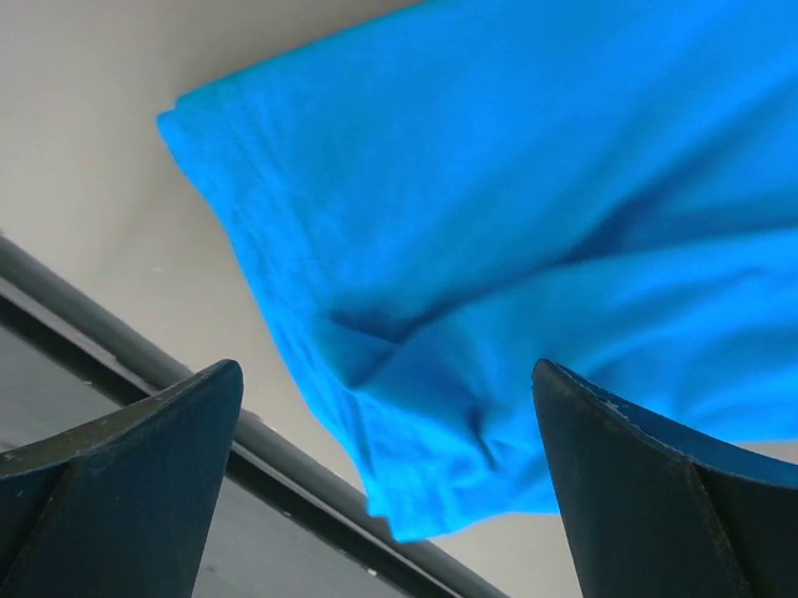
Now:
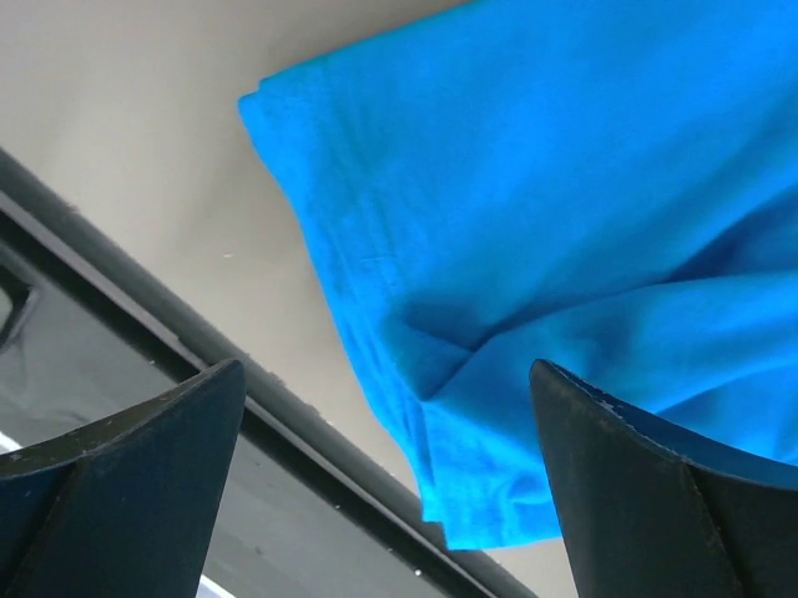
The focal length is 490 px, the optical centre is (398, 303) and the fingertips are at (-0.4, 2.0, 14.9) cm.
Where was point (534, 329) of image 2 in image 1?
[452, 318]
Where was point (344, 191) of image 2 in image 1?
[265, 199]
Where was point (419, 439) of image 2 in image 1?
[357, 433]
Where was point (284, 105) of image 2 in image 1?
[202, 120]
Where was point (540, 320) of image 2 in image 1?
[456, 309]
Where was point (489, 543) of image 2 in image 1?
[434, 532]
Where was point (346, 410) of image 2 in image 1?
[285, 413]
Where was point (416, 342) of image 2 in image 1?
[344, 339]
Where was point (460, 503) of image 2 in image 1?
[402, 494]
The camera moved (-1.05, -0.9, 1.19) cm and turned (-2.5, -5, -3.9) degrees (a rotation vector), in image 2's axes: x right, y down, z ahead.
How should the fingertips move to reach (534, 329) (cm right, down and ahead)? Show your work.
Match in image 1: (452, 318)
Lens distortion: small
With the camera's turn undone = (452, 318) rotated by (2.5, 5, 3.9) degrees = (495, 302)
Shift in x = 495 − 534 = -39 px
Pixels from centre = 495 − 398 = 97 px
Depth = (focal length × move right − pixels from centre × move ahead) / shift = (490 × (-1.05) − 97 × 1.19) / (-39) = (-514.5 − 115.43) / (-39) = -629.93 / (-39) = 16.2 cm
Right of the camera = (x − centre x) × depth / focal length = (534 − 398) × 16.2 / 490 = 4.5 cm
Down from the camera = (y − centre y) × depth / focal length = (329 − 303) × 16.2 / 490 = 0.9 cm
From the fingertips = (right, down, depth) − fingertips = (4.5, 0.9, 16.2) − (-0.4, 2.0, 14.9) = (4.9, -1.1, 1.3) cm
Between the fingers? no
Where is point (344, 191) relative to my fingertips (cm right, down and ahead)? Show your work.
Match in image 1: (265, 199)
Lens distortion: small
With the camera's turn undone = (265, 199) rotated by (2.5, 5, 3.9) degrees = (317, 171)
Shift in x = 317 − 344 = -27 px
Pixels from centre = 317 − 398 = -81 px
Depth = (focal length × move right − pixels from centre × move ahead) / shift = (490 × (-1.05) − (-81) × 1.19) / (-27) = (-514.5 − (-96.39)) / (-27) = -418.11 / (-27) = 15.5 cm
Right of the camera = (x − centre x) × depth / focal length = (344 − 398) × 15.5 / 490 = -1.7 cm
Down from the camera = (y − centre y) × depth / focal length = (191 − 303) × 15.5 / 490 = -3.5 cm
From the fingertips = (right, down, depth) − fingertips = (-1.7, -3.5, 15.5) − (-0.4, 2.0, 14.9) = (-1.3, -5.5, 0.6) cm
Between the fingers? no
